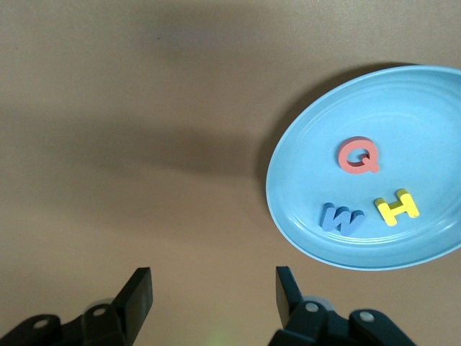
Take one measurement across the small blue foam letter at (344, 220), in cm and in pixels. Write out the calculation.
True size: about 3.8 cm
Edges: (322, 215), (359, 224)
Apparent size = sqrt((359 - 322)^2 + (224 - 215)^2) = 38 px
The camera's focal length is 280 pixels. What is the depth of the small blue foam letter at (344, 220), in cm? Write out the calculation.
Distance from the camera = focal length * true size / apparent size = 280 * 3.8 / 38 = 28.0 cm
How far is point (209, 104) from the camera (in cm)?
24.0
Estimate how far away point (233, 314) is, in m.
0.387
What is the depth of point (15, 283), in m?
0.420
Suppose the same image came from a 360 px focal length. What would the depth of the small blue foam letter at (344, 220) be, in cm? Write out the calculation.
Distance from the camera = focal length * true size / apparent size = 360 * 3.8 / 38 = 36.0 cm
